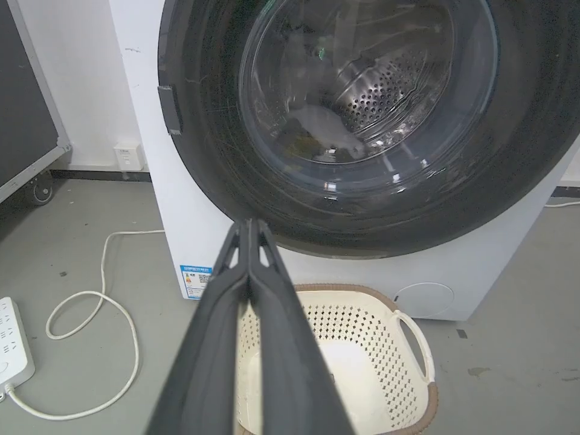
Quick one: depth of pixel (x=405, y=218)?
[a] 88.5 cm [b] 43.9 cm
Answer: [b]
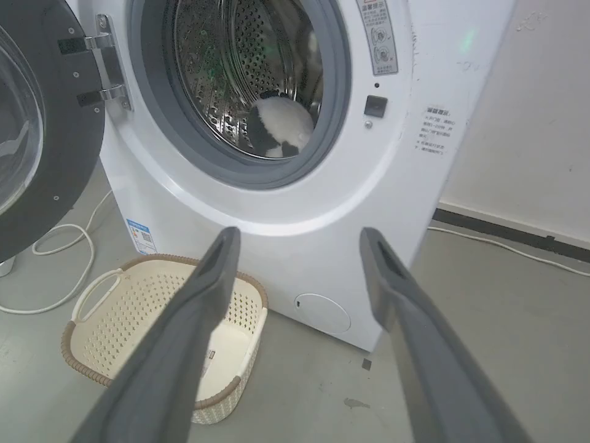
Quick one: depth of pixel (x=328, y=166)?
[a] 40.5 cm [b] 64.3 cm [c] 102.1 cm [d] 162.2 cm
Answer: [a]
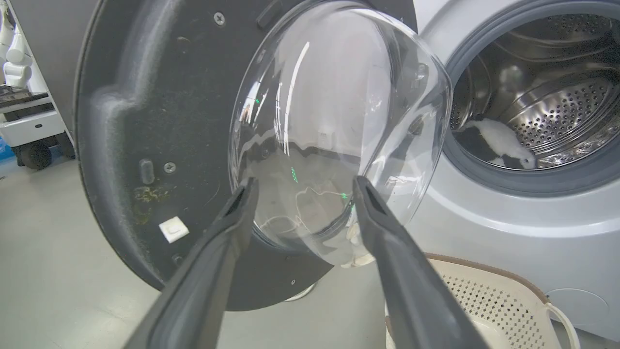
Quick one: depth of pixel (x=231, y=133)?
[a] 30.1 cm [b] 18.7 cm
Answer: [b]
